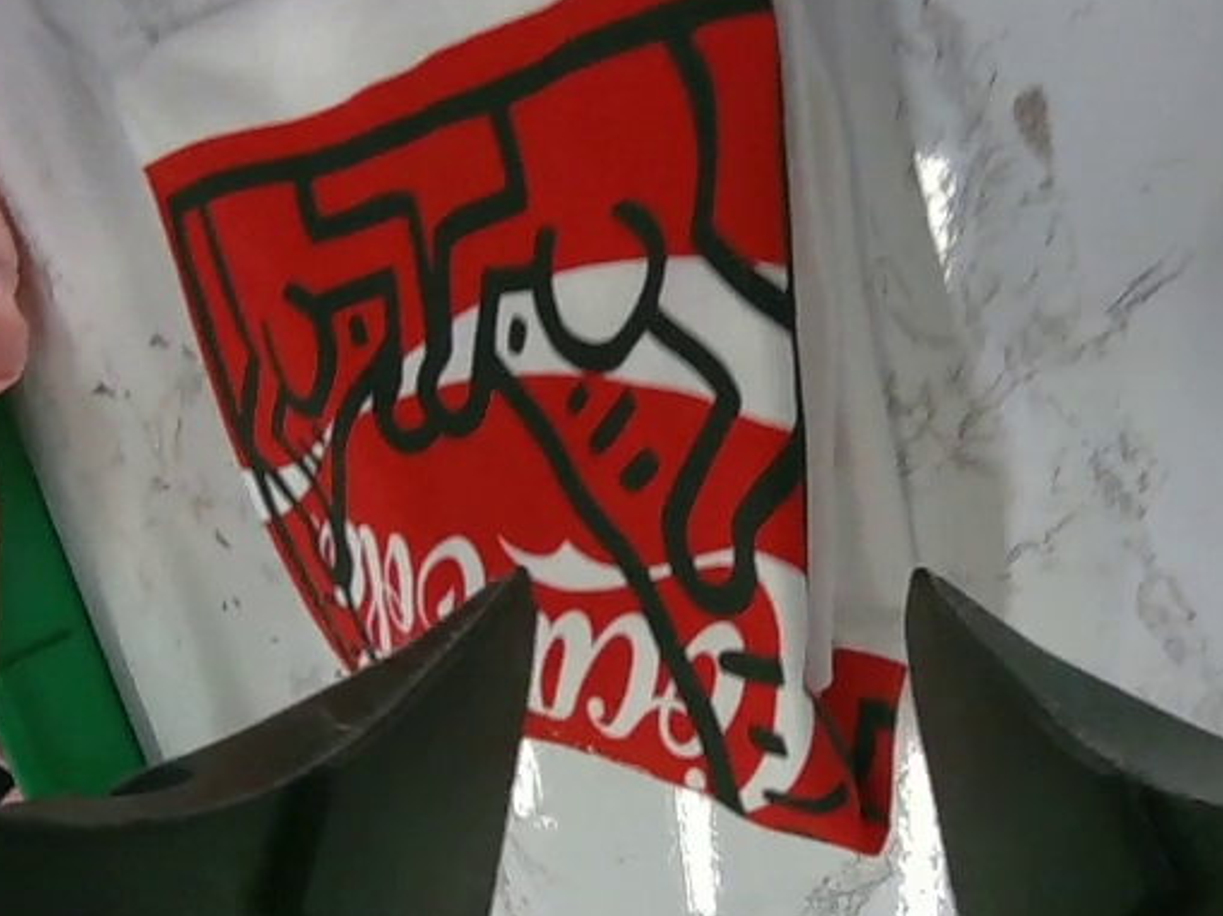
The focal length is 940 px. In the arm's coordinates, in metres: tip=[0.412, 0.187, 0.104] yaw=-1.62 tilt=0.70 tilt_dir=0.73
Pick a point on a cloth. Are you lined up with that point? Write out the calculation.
Cloth: at (486, 215)
Where the gripper would land if it went straight down: (920, 429)
Error right in the picture ≈ -0.100 m
Error up in the picture ≈ 0.047 m
Picture right, in the arm's axes = (cos(yaw), sin(yaw)) = (cos(-1.62), sin(-1.62)) = (-0.049, -0.999)
Picture up, in the arm's axes = (-sin(yaw), cos(yaw)) = (0.999, -0.049)
Move = error right · picture right + error up · picture up = -0.100 · (-0.049, -0.999) + 0.047 · (0.999, -0.049) = (0.052, 0.098) m
Target = tip + move = (0.412, 0.187) + (0.052, 0.098) = (0.464, 0.285) m
Distance to move = √(0.052² + 0.098²) = 0.111 m
Lined up (within 0.02 m)? 0.111 ≥ 0.02, so no
